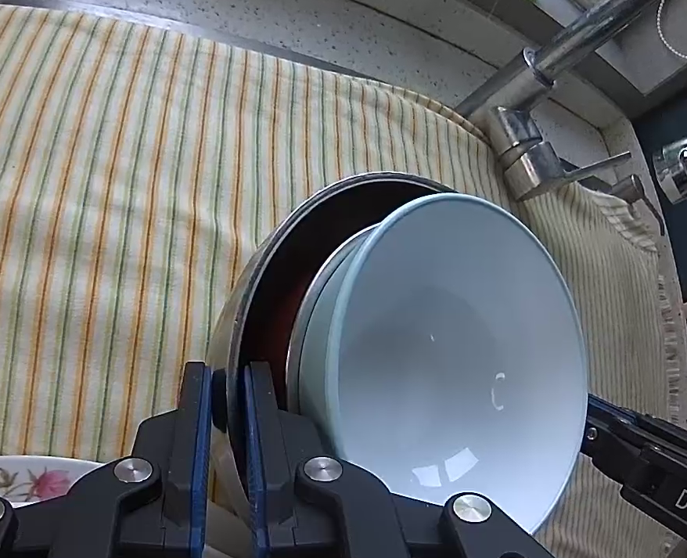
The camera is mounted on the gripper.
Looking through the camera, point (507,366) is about 6 inches away.
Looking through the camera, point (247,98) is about 9 inches away.
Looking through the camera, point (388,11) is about 15 inches away.
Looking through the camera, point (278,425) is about 4 inches away.
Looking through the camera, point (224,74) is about 9 inches away.
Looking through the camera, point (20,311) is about 6 inches away.
